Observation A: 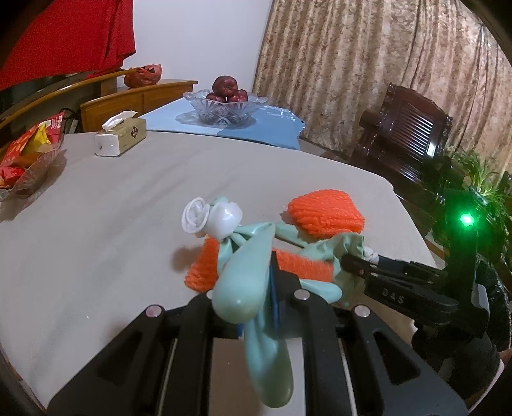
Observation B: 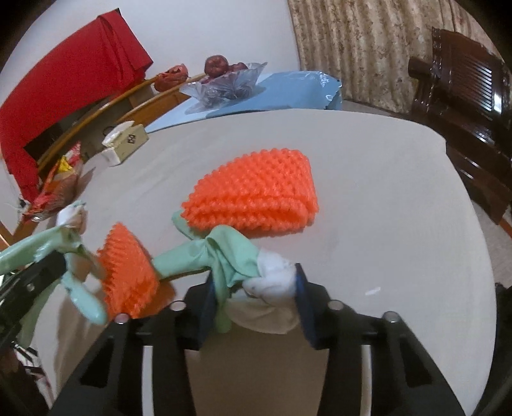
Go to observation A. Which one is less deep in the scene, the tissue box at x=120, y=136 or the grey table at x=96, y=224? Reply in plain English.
It looks like the grey table is nearer.
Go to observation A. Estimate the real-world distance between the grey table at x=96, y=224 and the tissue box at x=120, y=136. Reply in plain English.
Close to 0.227 meters.
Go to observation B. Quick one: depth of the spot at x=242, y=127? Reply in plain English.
I'd say 0.322 meters.
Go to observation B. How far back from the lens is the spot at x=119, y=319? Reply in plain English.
Somewhere near 0.062 meters.
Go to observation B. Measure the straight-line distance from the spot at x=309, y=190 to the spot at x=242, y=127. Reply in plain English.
Roughly 0.237 meters.
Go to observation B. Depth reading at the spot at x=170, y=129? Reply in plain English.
Its depth is about 0.458 meters.
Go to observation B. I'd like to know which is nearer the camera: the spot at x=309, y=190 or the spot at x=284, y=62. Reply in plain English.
The spot at x=309, y=190, by the look of it.
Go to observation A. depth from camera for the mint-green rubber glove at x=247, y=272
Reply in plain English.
Roughly 0.081 meters.
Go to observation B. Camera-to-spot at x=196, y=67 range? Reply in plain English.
It's roughly 1.245 meters from the lens.
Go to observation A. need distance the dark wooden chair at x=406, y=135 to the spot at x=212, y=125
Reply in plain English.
Somewhere around 1.704 meters.
